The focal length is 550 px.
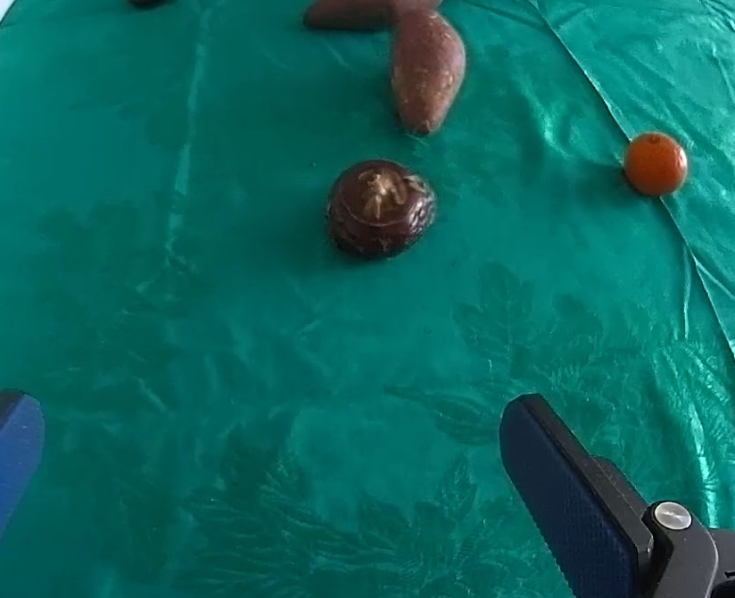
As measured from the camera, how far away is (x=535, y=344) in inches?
7.90

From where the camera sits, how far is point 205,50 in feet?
0.965

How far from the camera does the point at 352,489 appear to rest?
0.167m

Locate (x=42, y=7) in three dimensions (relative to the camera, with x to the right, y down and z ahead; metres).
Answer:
(-0.248, -0.227, 0.331)

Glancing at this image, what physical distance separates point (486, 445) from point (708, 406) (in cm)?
9.9

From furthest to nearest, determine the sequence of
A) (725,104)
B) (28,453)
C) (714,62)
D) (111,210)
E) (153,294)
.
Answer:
(714,62) > (725,104) > (111,210) > (153,294) > (28,453)

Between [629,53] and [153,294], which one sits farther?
[629,53]

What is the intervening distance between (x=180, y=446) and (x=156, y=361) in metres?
0.034

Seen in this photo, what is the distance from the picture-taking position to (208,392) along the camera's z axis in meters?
0.179

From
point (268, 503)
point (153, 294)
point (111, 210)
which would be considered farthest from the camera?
point (111, 210)

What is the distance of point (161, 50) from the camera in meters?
0.294

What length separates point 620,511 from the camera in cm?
7.7

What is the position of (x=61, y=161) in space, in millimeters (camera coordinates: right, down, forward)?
(-150, -66, 235)

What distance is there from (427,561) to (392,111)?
210 millimetres

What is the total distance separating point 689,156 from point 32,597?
1.200ft

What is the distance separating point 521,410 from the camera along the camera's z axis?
108 mm

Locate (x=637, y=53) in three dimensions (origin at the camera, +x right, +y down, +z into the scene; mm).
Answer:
(203, -167, 337)

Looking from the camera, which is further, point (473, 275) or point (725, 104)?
point (725, 104)

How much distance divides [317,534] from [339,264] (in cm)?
10.2

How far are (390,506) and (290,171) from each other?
0.491 ft

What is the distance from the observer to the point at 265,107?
0.870 ft

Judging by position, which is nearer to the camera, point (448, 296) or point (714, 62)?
point (448, 296)

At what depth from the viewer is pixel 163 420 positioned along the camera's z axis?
0.564 ft
